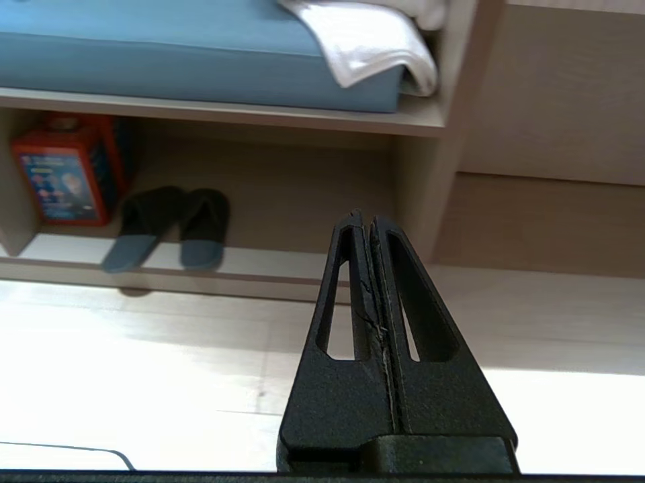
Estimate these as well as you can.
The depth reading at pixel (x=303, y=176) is 1102 millimetres.
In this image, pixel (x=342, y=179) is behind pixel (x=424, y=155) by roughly 367 millimetres.
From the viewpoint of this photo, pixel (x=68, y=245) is 912 millimetres away.
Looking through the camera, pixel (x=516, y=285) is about 975 millimetres away.
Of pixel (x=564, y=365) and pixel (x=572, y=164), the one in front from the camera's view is pixel (x=564, y=365).
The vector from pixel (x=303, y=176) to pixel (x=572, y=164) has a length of 777 millimetres.
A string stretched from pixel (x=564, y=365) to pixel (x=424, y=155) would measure 505 millimetres.
